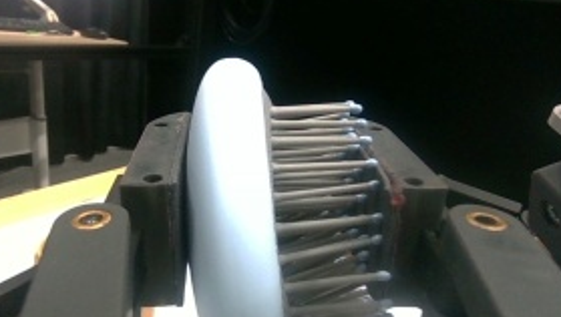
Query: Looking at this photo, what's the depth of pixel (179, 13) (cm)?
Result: 157.3 cm
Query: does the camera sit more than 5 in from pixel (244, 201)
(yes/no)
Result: No
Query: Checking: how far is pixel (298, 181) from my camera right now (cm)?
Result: 10.2 cm
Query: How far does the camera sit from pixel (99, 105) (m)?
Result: 2.287 m
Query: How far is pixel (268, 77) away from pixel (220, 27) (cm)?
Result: 27.1 cm
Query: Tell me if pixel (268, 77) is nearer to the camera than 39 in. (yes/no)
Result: No
